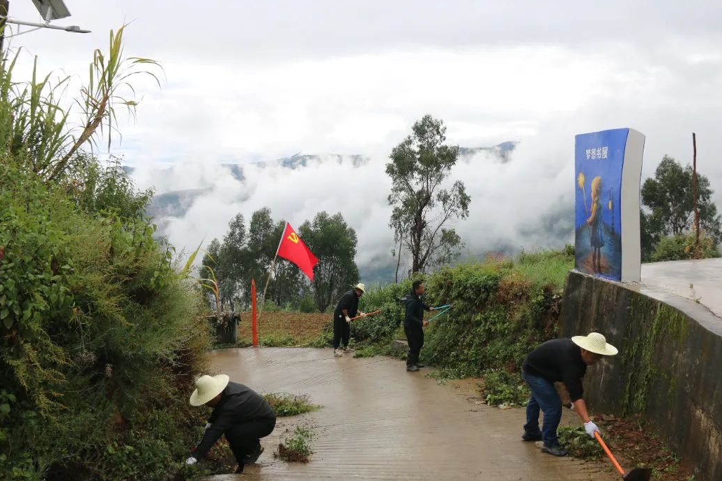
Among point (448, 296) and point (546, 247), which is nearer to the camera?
point (448, 296)

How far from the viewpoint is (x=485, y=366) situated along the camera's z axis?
12364 millimetres

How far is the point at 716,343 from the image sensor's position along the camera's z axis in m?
6.16

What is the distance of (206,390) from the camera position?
292 inches

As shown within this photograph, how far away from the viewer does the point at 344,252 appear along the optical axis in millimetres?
56587

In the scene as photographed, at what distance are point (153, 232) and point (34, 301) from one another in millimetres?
2302

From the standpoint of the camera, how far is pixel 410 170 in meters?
36.8

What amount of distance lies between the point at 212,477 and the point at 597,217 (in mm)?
6322

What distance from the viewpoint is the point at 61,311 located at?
20.2 feet

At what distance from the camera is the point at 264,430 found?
304 inches

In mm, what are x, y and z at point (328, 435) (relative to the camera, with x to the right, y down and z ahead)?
(-424, 2555, 9277)

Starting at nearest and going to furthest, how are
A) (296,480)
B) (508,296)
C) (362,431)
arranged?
(296,480) < (362,431) < (508,296)

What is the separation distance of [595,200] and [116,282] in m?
6.64

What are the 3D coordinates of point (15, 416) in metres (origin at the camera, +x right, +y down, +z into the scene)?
(-2.83, 1.44, 5.76)

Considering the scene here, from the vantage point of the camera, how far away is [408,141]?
36.9 m

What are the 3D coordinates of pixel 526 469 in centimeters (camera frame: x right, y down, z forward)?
(171, 236, 730)

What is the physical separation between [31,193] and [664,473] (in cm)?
644

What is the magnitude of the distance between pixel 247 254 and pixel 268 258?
66.8 inches

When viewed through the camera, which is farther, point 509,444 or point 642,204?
point 642,204

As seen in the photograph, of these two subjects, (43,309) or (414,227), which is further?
(414,227)

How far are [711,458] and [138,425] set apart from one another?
540cm

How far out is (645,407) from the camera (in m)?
7.77

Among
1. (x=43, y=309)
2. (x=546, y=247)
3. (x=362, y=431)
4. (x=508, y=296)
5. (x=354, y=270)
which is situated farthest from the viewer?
(x=354, y=270)
